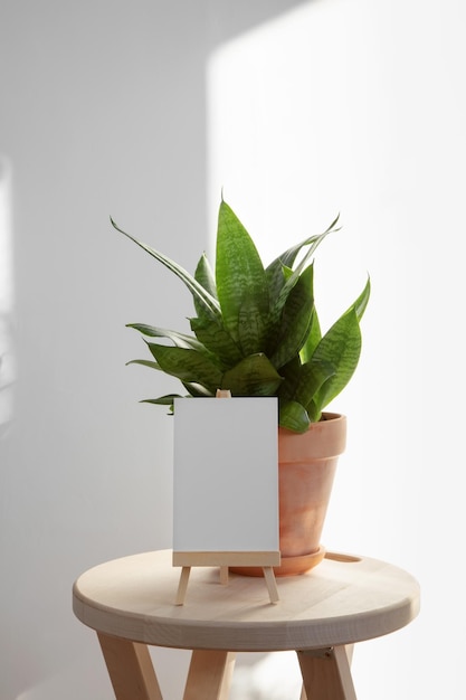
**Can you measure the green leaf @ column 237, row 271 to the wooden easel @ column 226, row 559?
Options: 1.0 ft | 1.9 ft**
1.0 ft

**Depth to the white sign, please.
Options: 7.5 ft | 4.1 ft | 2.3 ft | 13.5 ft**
4.1 ft

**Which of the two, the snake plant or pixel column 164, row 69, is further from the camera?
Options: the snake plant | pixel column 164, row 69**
pixel column 164, row 69

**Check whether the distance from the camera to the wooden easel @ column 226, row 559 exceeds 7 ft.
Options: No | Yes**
No

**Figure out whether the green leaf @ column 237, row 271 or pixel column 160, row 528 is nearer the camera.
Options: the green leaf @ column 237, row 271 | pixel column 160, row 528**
the green leaf @ column 237, row 271

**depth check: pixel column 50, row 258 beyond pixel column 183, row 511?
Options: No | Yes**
Yes

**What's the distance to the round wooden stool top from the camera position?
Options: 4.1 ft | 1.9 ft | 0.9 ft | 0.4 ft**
4.1 ft

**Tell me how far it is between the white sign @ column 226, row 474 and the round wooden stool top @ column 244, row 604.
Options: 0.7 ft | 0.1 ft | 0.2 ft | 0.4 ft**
0.4 ft

